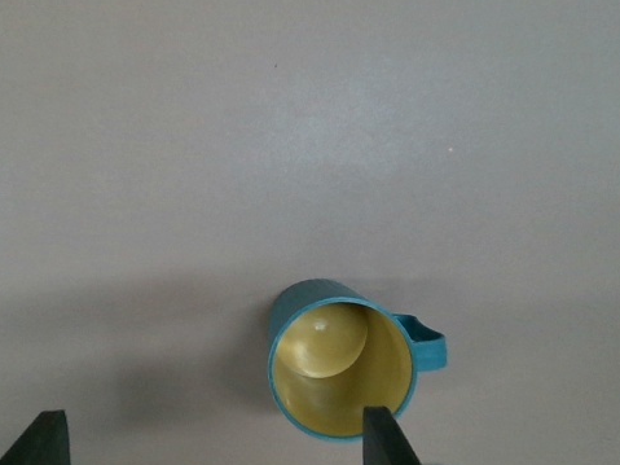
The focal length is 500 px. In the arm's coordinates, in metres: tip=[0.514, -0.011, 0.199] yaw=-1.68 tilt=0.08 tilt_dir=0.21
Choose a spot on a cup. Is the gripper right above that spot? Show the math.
Cup: pixel (344, 355)
Spot straight below the gripper: (239, 306)
Offset right in the picture ≈ 0.076 m
Offset up in the picture ≈ -0.037 m
Picture right, in the arm's axes = (cos(yaw), sin(yaw)) = (cos(-1.68), sin(-1.68)) = (-0.109, -0.994)
Picture up, in the arm's axes = (-sin(yaw), cos(yaw)) = (0.994, -0.109)
Move = offset right · picture right + offset up · picture up = 0.076 · (-0.109, -0.994) + (-0.037) · (0.994, -0.109) = (-0.045, -0.072) m
Goal = tip + move = (0.514, -0.011) + (-0.045, -0.072) = (0.469, -0.083) m
Length of the move = √((-0.045)² + (-0.072)²) = 0.085 m
Lined up (within 0.02 m)? 0.085 ≥ 0.02, so no
